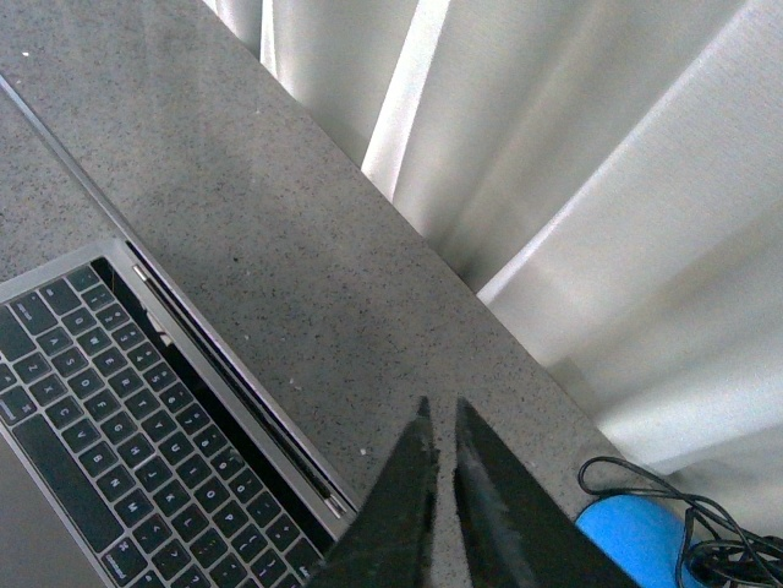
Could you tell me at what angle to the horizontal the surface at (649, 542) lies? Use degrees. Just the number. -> 17
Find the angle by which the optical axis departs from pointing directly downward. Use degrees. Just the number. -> 35
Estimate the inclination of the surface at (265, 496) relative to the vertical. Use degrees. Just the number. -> 89
